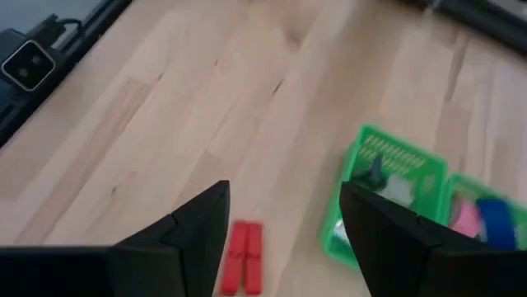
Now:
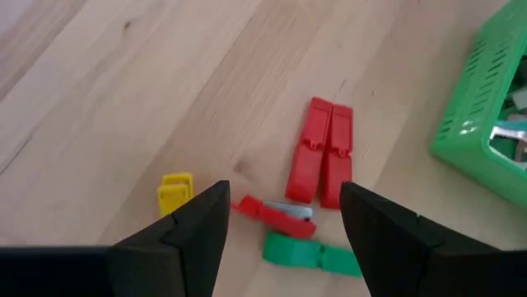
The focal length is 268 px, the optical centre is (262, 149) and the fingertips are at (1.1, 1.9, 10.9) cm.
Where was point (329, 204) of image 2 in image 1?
[250, 291]
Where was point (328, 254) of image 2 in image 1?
out of view
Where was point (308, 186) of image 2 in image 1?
[234, 282]
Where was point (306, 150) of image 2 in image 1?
[231, 259]
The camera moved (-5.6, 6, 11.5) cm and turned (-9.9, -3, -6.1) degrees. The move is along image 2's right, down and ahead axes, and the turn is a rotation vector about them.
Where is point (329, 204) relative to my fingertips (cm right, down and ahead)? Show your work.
Same point in image 1: (250, 291)
Lens distortion: small
With the camera's turn undone = (250, 291) rotated by (9.9, 3, 6.1) degrees = (253, 235)
Disparity in x = 253 - 329 = -76 px
Pixels from centre = 253 - 262 = -9 px
Depth = (focal length * move right - pixels from centre * move ahead) / disparity = (268 * (-5.6) - (-9) * 11.5) / (-76) = (-1500.8 - (-103.5)) / (-76) = -1397.3 / (-76) = 18.4 cm
Right of the camera = (x - centre x) * depth / focal length = (329 - 262) * 18.4 / 268 = 4.6 cm
Down from the camera = (y - centre y) * depth / focal length = (204 - 149) * 18.4 / 268 = 3.8 cm
From the fingertips = (right, down, depth) - fingertips = (4.6, 3.8, 18.4) - (1.1, 1.9, 10.9) = (3.5, 1.9, 7.5) cm
Would the fingertips close on that exact spot? no
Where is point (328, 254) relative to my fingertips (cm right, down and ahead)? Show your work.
Same point in image 1: out of view, so can't triangulate
Depth ≈ 17.4 cm
Right of the camera = (x - centre x) * depth / focal length = (328 - 262) * 17.4 / 268 = 4.3 cm
Down from the camera = (y - centre y) * depth / focal length = (254 - 149) * 17.4 / 268 = 6.8 cm
From the fingertips = (right, down, depth) - fingertips = (4.3, 6.8, 17.4) - (1.1, 1.9, 10.9) = (3.2, 4.9, 6.5) cm
Would the fingertips close on that exact spot? no
